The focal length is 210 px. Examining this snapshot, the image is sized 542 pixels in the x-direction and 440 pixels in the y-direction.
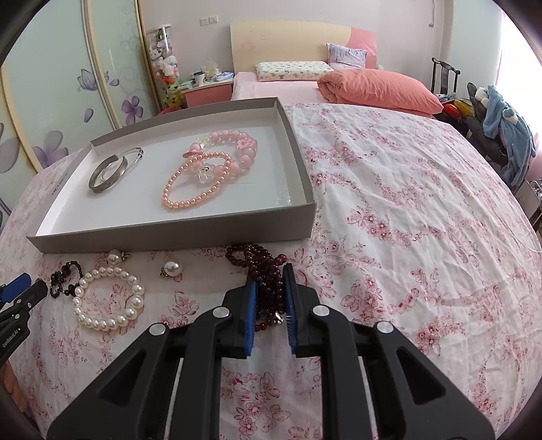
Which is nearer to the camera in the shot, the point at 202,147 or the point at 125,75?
the point at 202,147

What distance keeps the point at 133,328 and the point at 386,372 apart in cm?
14.4

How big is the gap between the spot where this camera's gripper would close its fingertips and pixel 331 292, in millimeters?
38

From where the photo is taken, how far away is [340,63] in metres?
1.513

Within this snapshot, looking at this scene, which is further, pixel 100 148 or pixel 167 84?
pixel 167 84

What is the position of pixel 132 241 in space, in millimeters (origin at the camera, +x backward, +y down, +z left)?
(-129, 16, 101)

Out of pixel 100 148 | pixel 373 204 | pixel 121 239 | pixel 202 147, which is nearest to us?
pixel 121 239

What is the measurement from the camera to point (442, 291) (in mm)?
108

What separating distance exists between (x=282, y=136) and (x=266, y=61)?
200.5 cm

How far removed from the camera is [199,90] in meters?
1.539

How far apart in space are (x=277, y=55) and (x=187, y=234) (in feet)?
7.066

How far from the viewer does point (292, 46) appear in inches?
58.77

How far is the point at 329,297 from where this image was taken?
0.118 metres

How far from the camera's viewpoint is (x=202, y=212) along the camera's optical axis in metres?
0.165

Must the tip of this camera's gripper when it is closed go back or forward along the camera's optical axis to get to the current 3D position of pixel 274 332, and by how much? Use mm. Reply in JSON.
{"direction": "back", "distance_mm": 23}

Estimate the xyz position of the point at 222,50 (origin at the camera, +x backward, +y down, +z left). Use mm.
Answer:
(-1516, -1667, 473)

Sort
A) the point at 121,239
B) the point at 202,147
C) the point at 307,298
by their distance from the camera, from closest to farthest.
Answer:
the point at 307,298 < the point at 121,239 < the point at 202,147

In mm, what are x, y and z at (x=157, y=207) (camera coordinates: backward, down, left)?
(-171, -11, 103)

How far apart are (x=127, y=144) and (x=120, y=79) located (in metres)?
1.647

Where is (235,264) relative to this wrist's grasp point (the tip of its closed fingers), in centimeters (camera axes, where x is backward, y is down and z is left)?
(-0.5, -0.7, 2.4)

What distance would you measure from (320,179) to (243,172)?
7.3cm

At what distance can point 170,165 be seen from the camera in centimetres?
21.3

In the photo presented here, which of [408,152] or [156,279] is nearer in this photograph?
[156,279]

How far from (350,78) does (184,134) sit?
102.1 centimetres

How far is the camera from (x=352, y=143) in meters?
0.227

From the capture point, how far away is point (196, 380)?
1.63 inches

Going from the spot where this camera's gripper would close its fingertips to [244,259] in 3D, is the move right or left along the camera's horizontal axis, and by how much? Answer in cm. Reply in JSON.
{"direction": "left", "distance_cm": 1.8}
